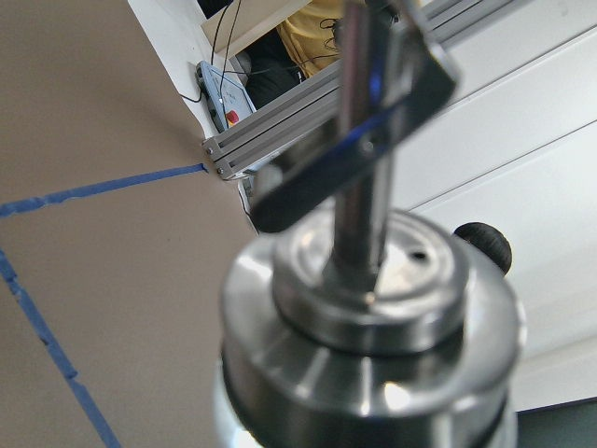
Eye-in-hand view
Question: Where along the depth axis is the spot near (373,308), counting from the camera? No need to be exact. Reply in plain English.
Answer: From the lens, the spot near (373,308) is about 0.12 meters away.

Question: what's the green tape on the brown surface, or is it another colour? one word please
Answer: blue

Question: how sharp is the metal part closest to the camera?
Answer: it's blurry and out of focus, while things further back look a bit clearer.

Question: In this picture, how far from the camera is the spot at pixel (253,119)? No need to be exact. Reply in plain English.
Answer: From the lens, the spot at pixel (253,119) is about 0.61 meters away.

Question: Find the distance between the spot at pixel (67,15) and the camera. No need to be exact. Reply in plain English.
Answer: In this image, the depth of the spot at pixel (67,15) is roughly 0.50 meters.

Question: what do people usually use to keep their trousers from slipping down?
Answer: a belt

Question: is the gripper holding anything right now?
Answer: nothing that can be seen

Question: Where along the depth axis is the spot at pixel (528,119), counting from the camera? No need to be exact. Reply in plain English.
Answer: Along the camera's viewing axis, the spot at pixel (528,119) is 2.25 meters out.

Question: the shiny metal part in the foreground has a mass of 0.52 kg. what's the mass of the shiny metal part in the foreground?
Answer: 0.52 kg

